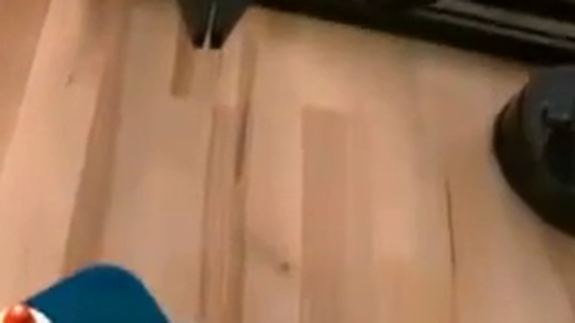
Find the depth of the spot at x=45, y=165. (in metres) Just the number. 0.399
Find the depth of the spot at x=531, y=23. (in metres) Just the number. 0.589
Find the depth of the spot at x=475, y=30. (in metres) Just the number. 0.555
